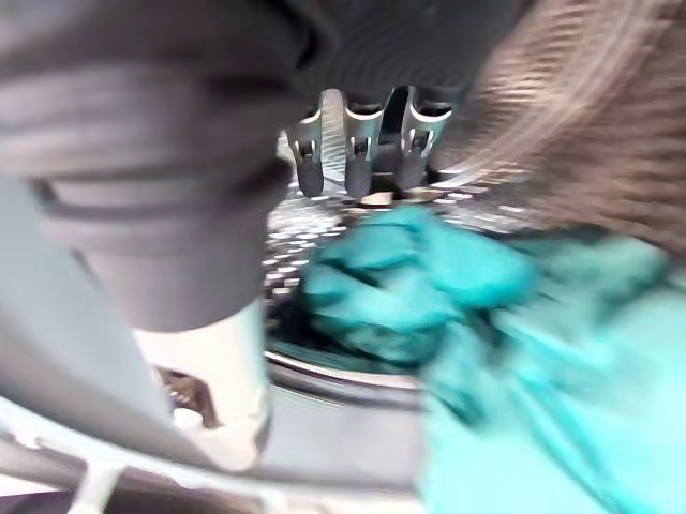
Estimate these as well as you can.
Query: ok so the spot at (85, 270) and the spot at (148, 349), which one is further away from the camera in this shot
A: the spot at (148, 349)
B: the spot at (85, 270)
Result: B: the spot at (85, 270)
Query: How far apart are the spot at (148, 349) and the spot at (132, 457) in real space, point to point?
A: 3.6 cm
B: 6.5 cm
C: 11.8 cm
Result: C: 11.8 cm
Query: the depth at the spot at (386, 71)?
A: 20.1 cm
B: 11.6 cm
C: 6.7 cm
D: 34.7 cm
Result: C: 6.7 cm
